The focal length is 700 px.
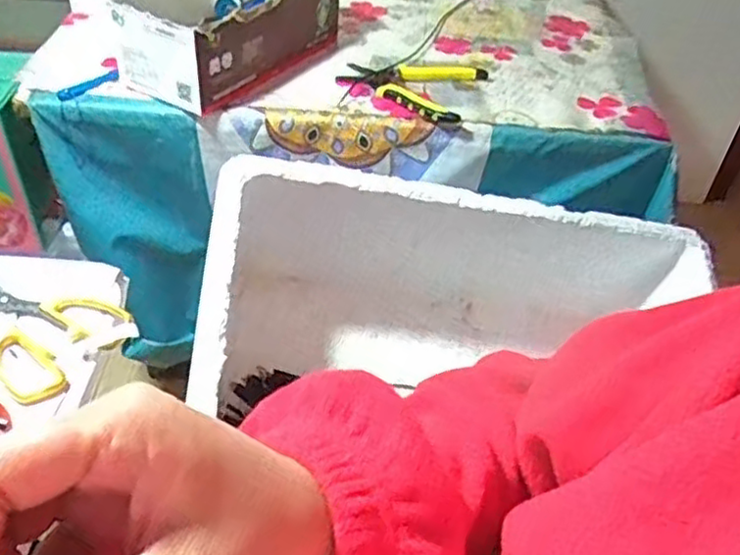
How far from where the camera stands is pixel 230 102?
75.5 cm

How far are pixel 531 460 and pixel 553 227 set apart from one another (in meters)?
0.466

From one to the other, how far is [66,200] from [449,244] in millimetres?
457

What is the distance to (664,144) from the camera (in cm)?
77.0

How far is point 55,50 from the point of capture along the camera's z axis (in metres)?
0.825

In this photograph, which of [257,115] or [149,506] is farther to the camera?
[257,115]

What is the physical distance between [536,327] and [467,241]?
0.188m

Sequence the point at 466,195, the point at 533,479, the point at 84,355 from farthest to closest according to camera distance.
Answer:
1. the point at 466,195
2. the point at 84,355
3. the point at 533,479

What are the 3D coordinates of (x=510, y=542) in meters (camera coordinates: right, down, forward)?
(0.056, 0.107, 0.281)

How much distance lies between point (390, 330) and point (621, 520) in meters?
0.617

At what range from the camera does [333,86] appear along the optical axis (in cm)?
80.3

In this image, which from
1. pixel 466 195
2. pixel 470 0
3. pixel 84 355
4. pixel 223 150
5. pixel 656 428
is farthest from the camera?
pixel 470 0

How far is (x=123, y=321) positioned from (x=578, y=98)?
569 millimetres

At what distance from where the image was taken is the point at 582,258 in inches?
30.73

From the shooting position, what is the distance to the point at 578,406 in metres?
0.299

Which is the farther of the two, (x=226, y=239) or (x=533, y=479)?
(x=226, y=239)

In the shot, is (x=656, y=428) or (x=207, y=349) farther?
(x=207, y=349)

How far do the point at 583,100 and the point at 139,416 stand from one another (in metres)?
0.734

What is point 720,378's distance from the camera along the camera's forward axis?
10.15 inches

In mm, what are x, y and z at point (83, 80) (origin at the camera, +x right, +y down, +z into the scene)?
(-325, -223, 793)

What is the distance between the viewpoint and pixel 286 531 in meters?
0.215

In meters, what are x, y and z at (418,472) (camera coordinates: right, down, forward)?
(0.017, 0.068, 0.244)

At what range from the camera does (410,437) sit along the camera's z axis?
0.825 feet
